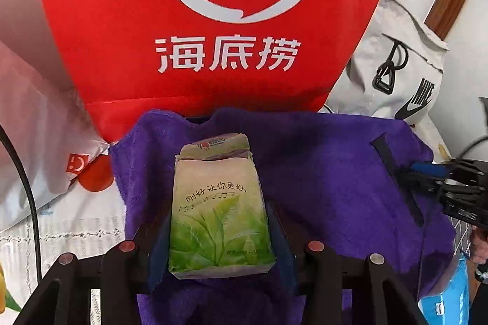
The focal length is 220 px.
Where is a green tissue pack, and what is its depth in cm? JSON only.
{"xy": [219, 231], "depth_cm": 9.6}
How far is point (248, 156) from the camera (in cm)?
12.2
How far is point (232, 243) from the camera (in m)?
0.092
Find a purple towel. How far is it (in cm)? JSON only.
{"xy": [318, 165], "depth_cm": 19.2}
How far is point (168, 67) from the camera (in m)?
0.129
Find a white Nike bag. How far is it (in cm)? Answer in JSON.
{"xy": [392, 75], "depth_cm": 17.4}
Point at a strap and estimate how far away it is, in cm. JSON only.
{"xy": [380, 146], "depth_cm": 21.8}
